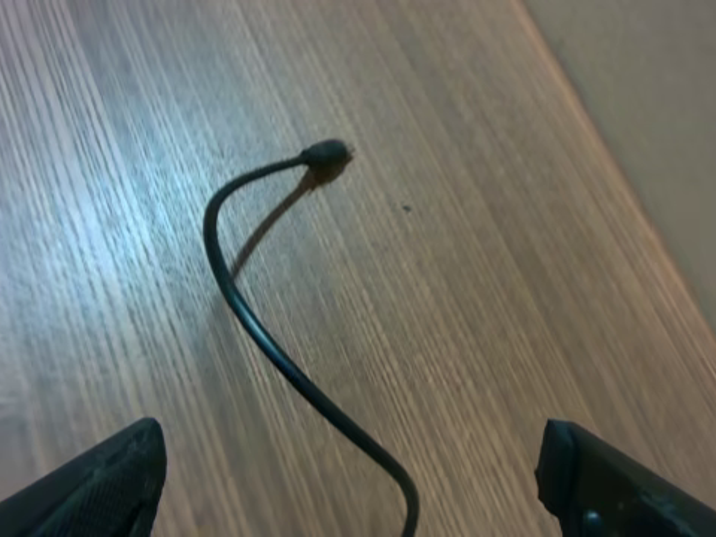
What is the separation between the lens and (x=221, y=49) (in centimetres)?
20.3

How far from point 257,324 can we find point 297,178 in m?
0.062

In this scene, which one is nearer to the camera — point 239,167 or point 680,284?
point 239,167

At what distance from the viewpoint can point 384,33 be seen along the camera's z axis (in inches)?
9.44

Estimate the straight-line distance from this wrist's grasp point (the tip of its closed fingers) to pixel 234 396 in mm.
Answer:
69

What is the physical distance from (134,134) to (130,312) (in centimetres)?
6.7

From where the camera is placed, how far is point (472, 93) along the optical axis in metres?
0.244

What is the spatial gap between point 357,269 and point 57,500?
0.130m

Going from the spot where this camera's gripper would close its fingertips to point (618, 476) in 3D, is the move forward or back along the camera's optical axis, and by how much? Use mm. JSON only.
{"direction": "back", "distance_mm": 24}

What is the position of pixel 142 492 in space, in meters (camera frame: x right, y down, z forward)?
(-0.038, 0.039, 0.085)

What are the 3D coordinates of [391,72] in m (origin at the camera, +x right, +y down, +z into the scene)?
(0.016, -0.094, 0.231)

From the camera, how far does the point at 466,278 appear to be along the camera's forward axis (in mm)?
198

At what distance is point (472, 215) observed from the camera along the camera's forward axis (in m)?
0.212

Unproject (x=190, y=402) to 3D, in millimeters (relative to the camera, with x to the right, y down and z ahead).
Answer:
(-51, 40, 147)

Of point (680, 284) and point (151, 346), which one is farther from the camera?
point (680, 284)

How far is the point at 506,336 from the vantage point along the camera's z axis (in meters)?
0.193

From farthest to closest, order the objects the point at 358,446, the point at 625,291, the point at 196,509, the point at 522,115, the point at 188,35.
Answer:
the point at 522,115, the point at 625,291, the point at 188,35, the point at 358,446, the point at 196,509

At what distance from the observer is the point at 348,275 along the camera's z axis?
181 mm

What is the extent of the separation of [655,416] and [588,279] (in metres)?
0.064

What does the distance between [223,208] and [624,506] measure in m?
0.148

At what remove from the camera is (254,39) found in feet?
0.692

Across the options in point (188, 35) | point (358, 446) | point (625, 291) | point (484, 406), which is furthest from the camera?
point (625, 291)

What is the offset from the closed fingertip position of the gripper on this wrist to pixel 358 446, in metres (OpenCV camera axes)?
(0.000, 0.023, 0.062)

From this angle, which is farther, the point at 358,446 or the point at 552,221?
the point at 552,221

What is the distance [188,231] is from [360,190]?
0.069 m

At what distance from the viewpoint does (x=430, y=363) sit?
178mm

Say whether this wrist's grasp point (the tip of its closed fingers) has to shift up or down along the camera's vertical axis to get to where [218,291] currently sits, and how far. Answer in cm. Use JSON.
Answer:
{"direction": "up", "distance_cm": 2.7}
